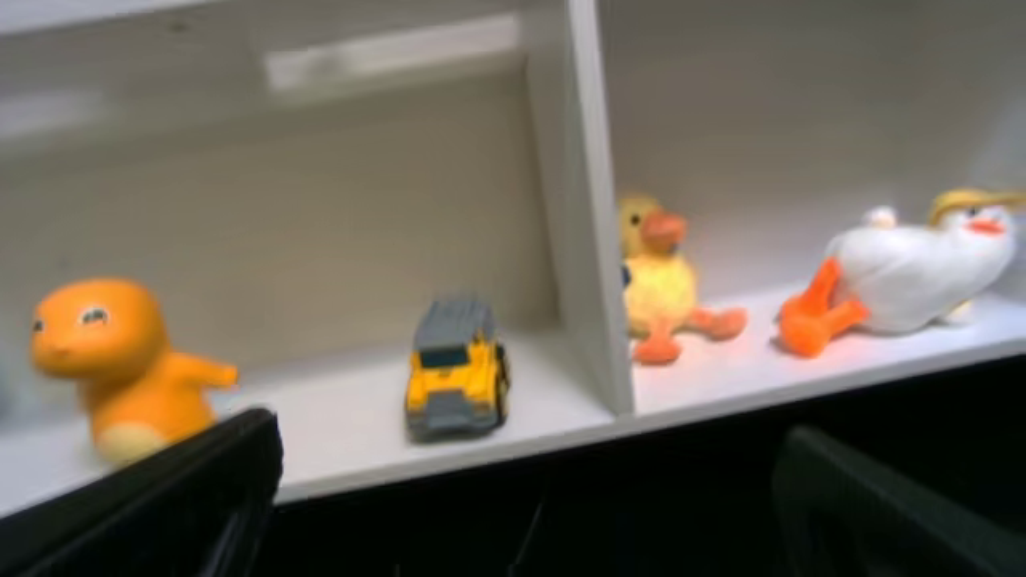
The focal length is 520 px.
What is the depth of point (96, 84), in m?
0.402
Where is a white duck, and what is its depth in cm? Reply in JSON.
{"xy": [900, 279], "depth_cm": 32.8}
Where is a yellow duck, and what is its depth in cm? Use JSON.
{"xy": [661, 295], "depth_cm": 37.8}
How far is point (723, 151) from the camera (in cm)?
43.1
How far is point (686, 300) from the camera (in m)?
0.381
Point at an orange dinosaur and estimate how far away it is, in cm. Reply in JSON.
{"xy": [101, 345], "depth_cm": 29.1}
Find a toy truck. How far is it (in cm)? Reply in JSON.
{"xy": [457, 390], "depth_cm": 30.9}
